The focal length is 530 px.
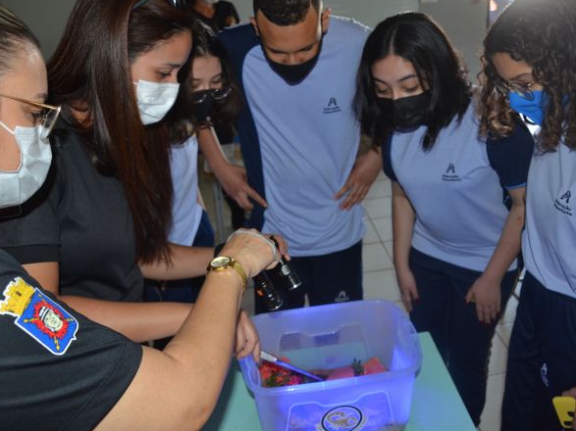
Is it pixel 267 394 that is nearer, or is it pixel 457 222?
pixel 267 394

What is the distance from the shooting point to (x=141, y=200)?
138 cm

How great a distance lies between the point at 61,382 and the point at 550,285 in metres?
1.21

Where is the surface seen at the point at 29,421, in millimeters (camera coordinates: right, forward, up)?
(-338, 702, -271)

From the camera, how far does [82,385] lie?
0.73 meters

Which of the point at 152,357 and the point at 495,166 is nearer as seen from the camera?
the point at 152,357

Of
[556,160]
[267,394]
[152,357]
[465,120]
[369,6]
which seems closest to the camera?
[152,357]

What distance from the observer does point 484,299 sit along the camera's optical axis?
5.53 feet

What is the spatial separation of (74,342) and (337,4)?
5.12 m

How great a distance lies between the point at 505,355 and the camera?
247 cm

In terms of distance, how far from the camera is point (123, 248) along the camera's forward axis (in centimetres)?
134

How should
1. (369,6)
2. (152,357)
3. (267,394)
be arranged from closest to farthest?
(152,357) < (267,394) < (369,6)

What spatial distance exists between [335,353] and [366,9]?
466 cm

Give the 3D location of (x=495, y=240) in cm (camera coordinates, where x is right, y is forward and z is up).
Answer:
(67, 171, -8)

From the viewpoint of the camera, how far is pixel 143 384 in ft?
2.56

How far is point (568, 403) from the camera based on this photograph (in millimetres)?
1288

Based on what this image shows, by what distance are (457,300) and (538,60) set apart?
86 centimetres

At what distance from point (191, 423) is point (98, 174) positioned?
71 cm

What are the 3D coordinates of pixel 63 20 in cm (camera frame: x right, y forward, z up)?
(-222, 527, 193)

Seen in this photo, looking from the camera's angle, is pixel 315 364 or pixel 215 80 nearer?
pixel 315 364

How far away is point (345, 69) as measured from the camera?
5.94ft

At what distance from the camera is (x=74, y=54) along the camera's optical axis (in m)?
1.22

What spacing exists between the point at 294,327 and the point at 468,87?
0.90m
